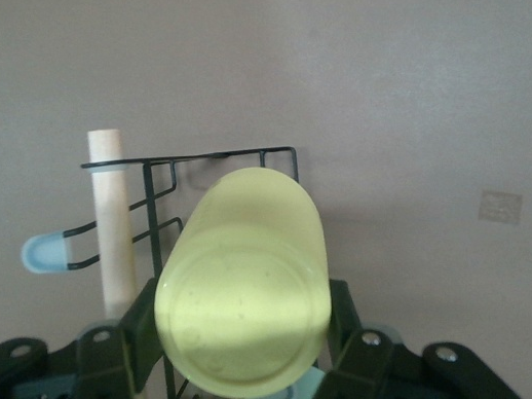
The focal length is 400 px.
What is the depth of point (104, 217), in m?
0.164
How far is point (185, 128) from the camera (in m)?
0.343
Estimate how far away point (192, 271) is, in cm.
12.6
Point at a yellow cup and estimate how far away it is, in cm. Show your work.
Position in the image: (243, 287)
Endpoints: (174, 247), (328, 324)
Apparent span = √((328 - 174)² + (324 - 247)²) = 172 px
Physical span ≈ 5.7 cm
Depth = focal length × physical span / apparent span = 400 × 5.7 / 172 = 13.3 cm
